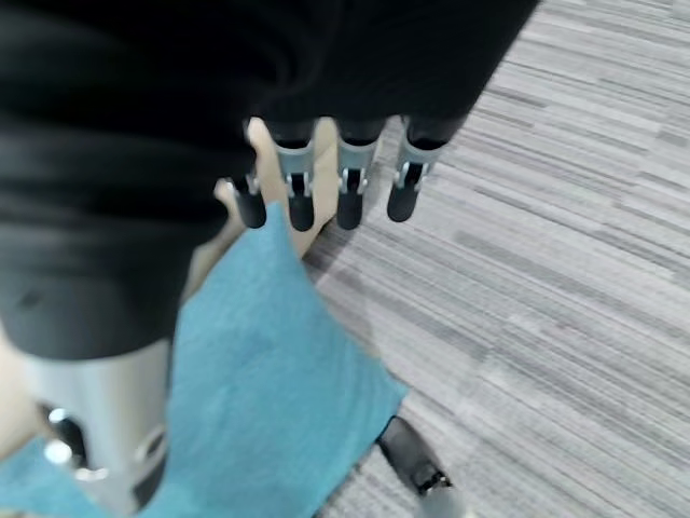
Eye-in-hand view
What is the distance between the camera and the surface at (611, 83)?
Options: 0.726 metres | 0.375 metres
0.726 metres
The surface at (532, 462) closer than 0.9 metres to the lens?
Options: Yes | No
Yes
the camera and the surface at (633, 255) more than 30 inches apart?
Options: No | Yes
No
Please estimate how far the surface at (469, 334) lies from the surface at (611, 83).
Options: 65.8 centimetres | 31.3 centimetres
65.8 centimetres
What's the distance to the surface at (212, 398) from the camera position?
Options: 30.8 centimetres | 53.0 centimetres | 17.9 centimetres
30.8 centimetres
